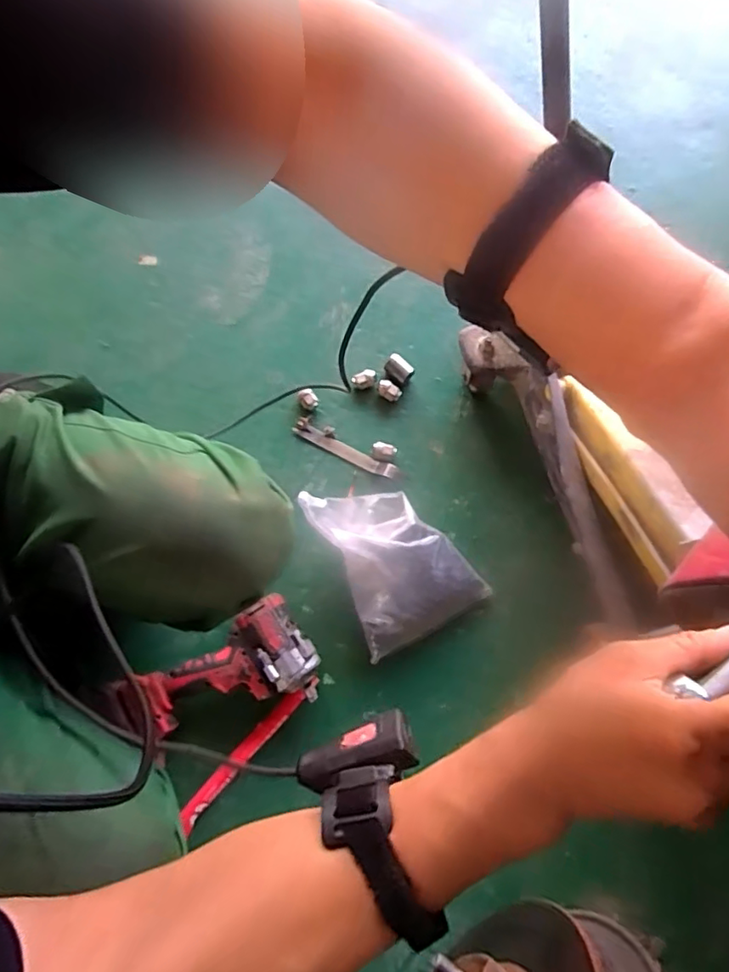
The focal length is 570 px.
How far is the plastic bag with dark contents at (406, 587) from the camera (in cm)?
73.8
